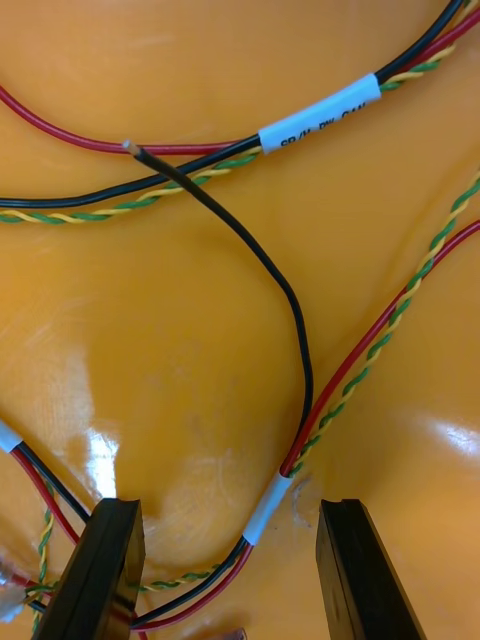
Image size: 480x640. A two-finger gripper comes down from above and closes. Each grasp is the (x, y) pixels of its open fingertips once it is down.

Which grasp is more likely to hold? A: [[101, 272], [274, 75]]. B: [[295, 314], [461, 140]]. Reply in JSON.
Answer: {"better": "A", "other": "misses"}

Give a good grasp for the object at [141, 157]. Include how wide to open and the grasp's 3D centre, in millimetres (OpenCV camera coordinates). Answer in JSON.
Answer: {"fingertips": [[154, 236], [217, 129]], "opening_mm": 24, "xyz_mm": [-9, -26, 77]}

